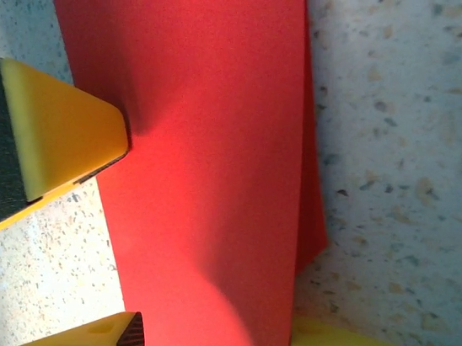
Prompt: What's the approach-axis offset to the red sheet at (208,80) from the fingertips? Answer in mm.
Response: Moving straight along its axis, the tool tip reaches the level of the red sheet at (208,80) after 29 millimeters.

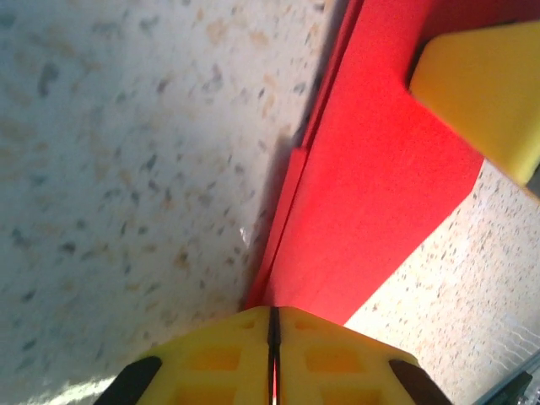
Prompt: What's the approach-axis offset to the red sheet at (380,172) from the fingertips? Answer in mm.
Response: Moving straight along its axis, the tool tip reaches the level of the red sheet at (380,172) after 28 millimeters.

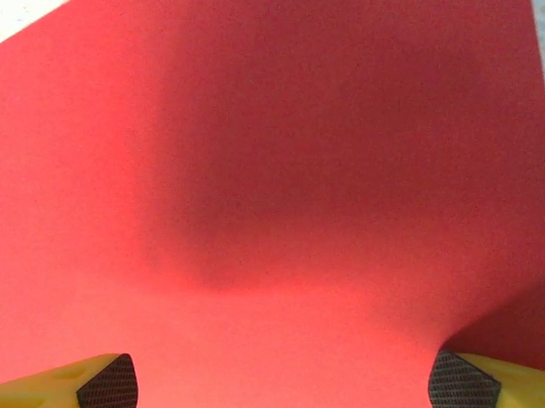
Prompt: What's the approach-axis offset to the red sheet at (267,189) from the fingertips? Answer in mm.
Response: Moving straight along its axis, the tool tip reaches the level of the red sheet at (267,189) after 20 millimeters.

